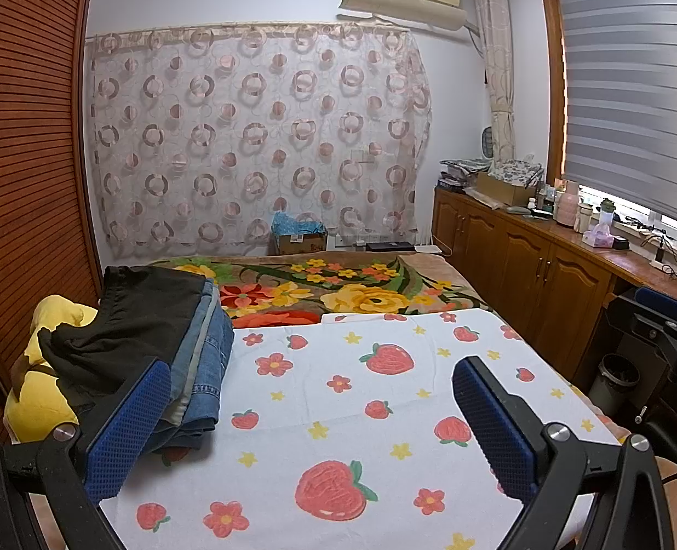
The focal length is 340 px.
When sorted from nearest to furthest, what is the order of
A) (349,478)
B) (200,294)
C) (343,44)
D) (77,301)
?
(349,478) < (200,294) < (77,301) < (343,44)

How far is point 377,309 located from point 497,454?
1098 mm

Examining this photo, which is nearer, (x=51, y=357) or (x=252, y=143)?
(x=51, y=357)

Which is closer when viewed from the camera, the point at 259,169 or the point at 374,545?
the point at 374,545

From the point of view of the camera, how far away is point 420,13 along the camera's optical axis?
70.76 inches

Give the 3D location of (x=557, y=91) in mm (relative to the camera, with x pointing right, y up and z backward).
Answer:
(1373, 1102, -1515)

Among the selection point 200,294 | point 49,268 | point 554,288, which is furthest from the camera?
point 554,288

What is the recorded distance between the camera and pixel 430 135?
7.143ft

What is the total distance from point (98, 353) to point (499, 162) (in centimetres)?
232.3

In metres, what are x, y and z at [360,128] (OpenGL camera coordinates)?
(0.154, 0.937, -2.021)

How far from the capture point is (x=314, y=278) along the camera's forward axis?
137.3 centimetres

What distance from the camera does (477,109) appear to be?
2.192 metres

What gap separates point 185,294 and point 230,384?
13.8cm

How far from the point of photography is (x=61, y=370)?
235mm

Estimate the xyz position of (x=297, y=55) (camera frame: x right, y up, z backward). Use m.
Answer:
(-0.228, 1.362, -1.758)

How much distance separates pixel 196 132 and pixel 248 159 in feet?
1.230

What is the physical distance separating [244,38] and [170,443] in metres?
2.151

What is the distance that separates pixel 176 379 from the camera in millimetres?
279

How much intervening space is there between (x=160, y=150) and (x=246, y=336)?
1.771m

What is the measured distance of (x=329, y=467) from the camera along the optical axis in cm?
31.9

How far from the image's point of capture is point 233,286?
1268mm

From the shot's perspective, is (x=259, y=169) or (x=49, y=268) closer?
(x=49, y=268)

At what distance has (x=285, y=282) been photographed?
1.325 meters
